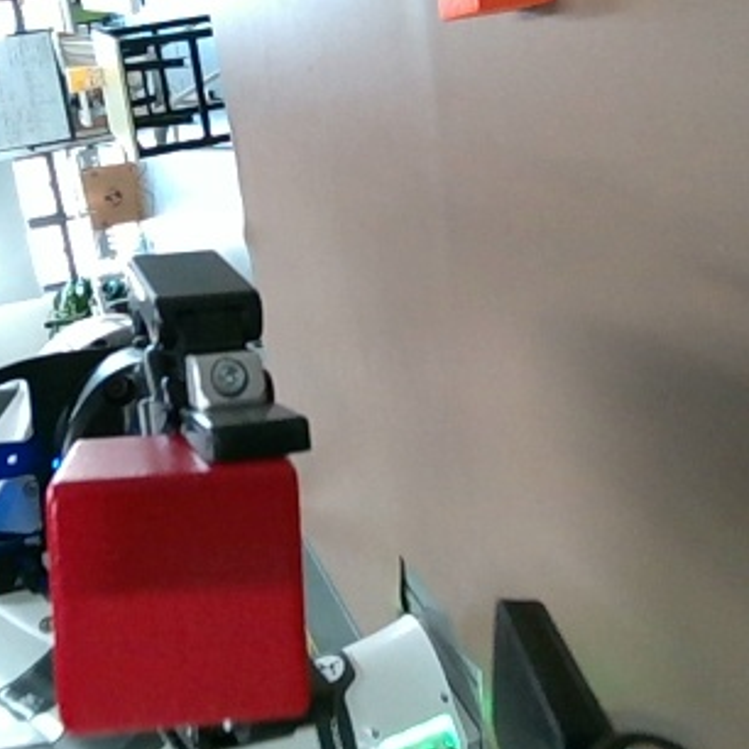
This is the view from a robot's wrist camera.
The red block near 175,551 width? Roughly is fine. Say it as you would aloud.
=> Two inches
In this picture, how far from the camera is the red block near 175,551? Roughly is fine. Say it as you would aloud.
=> Eight inches
